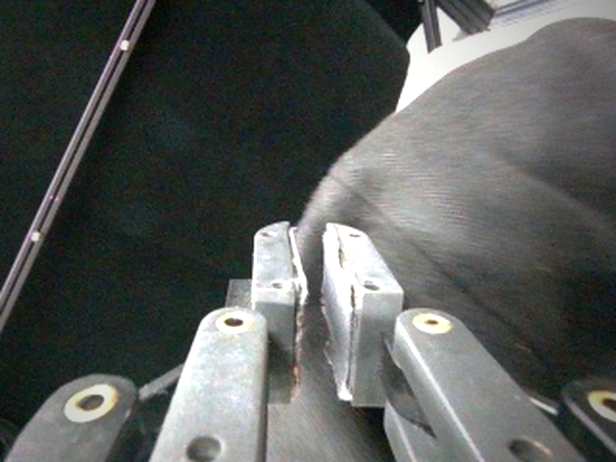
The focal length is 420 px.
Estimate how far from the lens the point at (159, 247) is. 1.169 meters
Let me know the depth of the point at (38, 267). 1.039 meters
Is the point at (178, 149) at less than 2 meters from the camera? yes
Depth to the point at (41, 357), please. 1.098 meters
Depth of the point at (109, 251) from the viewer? 1.111 meters
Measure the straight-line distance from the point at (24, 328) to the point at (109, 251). 0.303 meters
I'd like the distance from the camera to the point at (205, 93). 1.130 meters
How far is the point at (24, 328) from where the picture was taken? 1.061 meters
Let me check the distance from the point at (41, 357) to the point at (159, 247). 0.443 meters
